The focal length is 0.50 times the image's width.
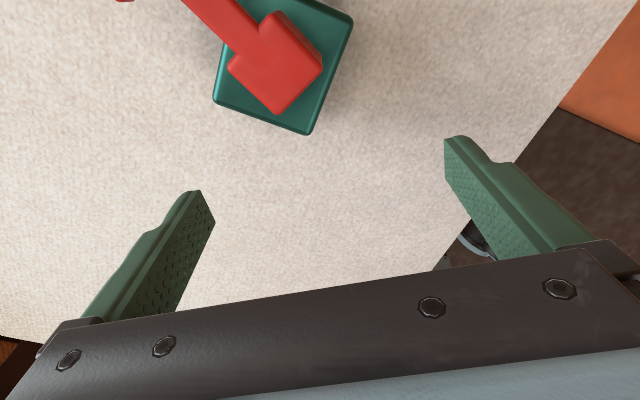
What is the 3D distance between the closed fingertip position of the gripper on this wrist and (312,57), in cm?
8.3

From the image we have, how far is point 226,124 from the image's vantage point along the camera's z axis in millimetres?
325

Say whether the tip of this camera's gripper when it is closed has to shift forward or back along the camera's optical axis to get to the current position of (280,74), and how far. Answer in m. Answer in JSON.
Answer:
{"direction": "forward", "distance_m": 0.041}

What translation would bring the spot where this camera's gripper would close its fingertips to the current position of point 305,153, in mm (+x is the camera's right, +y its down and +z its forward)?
(-15, -40, 190)

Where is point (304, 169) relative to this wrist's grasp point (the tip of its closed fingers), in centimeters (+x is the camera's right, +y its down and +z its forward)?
(-1.7, -2.5, 19.9)

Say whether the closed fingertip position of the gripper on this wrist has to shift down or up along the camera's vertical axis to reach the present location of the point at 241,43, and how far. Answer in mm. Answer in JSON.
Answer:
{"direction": "up", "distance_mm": 79}

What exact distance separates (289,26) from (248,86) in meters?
0.04

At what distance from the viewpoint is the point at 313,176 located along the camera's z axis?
357 mm

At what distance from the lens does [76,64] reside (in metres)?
0.29

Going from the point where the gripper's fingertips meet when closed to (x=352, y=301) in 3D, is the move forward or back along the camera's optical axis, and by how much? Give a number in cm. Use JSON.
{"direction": "back", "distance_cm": 9.0}

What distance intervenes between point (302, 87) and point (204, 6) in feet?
0.21

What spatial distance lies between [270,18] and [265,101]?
4.5cm

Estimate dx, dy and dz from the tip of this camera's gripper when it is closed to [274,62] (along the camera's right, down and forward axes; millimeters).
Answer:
(-26, -71, 37)

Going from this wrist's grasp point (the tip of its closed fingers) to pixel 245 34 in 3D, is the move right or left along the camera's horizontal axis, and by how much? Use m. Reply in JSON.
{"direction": "left", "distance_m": 0.041}

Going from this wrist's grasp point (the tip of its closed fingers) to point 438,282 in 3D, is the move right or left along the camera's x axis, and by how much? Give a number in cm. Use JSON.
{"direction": "right", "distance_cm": 2.2}

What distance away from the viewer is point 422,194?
370 mm

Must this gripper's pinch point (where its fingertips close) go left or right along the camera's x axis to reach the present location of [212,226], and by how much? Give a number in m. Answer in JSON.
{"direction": "left", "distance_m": 0.052}

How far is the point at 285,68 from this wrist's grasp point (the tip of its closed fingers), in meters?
0.08

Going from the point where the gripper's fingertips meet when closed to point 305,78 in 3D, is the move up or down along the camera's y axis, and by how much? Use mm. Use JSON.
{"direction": "up", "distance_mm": 64}

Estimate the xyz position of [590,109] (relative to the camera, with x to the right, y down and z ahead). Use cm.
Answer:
(88.1, -29.5, 107.9)
